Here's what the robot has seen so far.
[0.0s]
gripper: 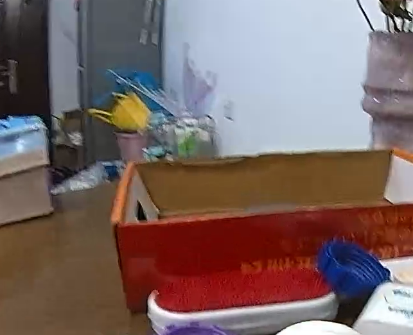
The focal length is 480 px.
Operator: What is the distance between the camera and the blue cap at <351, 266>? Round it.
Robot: approximately 0.31m
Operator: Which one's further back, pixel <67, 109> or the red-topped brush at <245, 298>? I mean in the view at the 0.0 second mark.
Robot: pixel <67, 109>
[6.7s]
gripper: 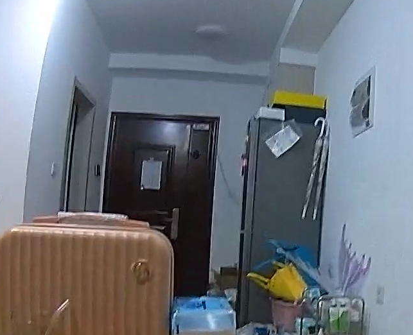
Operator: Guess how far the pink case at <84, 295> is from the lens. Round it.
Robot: approximately 0.72m
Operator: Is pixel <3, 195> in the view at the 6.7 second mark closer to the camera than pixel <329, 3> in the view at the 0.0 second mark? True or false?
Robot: false
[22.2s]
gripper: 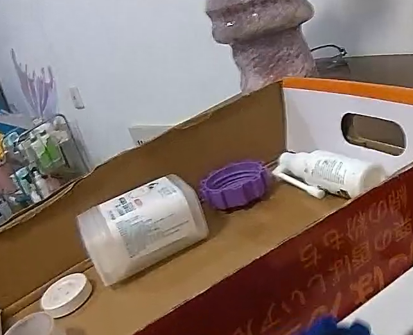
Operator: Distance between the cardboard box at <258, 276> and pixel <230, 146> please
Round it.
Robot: approximately 0.24m
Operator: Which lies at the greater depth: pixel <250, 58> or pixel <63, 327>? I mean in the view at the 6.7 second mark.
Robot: pixel <250, 58>
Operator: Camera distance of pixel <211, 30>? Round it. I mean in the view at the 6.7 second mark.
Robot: approximately 4.25m
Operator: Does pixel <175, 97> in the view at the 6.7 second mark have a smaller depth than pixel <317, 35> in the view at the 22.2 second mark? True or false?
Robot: false
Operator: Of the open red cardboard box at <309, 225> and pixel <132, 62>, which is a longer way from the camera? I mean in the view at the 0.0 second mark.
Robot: pixel <132, 62>
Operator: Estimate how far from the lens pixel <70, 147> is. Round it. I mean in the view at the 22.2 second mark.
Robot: approximately 1.99m
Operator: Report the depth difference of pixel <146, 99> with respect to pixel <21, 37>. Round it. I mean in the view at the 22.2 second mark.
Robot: approximately -0.66m
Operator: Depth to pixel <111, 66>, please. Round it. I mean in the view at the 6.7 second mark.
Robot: approximately 5.00m
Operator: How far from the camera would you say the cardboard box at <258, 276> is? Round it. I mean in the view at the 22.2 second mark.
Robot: approximately 0.16m
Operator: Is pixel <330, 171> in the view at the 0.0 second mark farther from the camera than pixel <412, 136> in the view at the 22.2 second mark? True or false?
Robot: true
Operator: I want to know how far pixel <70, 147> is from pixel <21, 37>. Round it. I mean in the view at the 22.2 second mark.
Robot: approximately 0.62m
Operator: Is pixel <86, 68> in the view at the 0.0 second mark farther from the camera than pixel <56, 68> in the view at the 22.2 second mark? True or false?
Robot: true
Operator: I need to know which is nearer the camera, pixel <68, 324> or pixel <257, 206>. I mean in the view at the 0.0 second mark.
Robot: pixel <68, 324>
